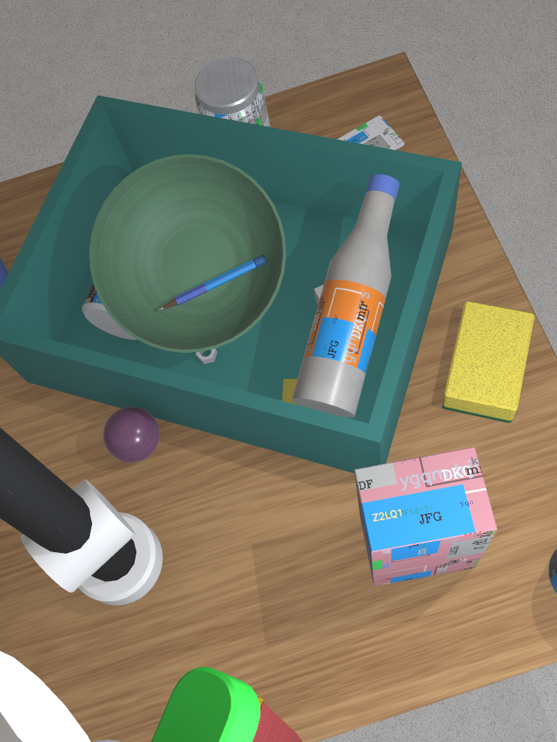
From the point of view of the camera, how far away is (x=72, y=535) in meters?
0.65

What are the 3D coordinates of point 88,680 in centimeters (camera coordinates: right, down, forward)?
(-17.8, 29.0, 76.8)

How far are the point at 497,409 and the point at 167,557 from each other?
35.3cm

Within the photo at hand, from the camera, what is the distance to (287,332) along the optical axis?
0.88m

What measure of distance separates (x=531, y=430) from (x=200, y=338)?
1.124 ft

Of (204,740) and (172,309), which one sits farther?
(172,309)

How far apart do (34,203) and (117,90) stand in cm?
144.5

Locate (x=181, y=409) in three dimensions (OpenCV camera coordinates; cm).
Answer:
(-9.5, 3.8, 80.5)

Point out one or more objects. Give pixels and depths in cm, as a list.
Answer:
- ball (131,434): 80.3 cm
- bowl (185,248): 85.8 cm

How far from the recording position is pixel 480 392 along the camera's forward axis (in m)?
0.79

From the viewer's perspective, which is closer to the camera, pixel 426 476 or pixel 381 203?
pixel 426 476

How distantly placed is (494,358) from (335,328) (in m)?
0.18

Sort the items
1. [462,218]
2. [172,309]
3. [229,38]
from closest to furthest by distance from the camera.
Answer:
[172,309] < [462,218] < [229,38]

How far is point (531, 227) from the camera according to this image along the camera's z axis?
1978 millimetres

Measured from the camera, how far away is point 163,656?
769 millimetres

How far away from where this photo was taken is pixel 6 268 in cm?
95.4

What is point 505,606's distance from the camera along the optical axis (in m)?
0.75

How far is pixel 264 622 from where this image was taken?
77.0cm
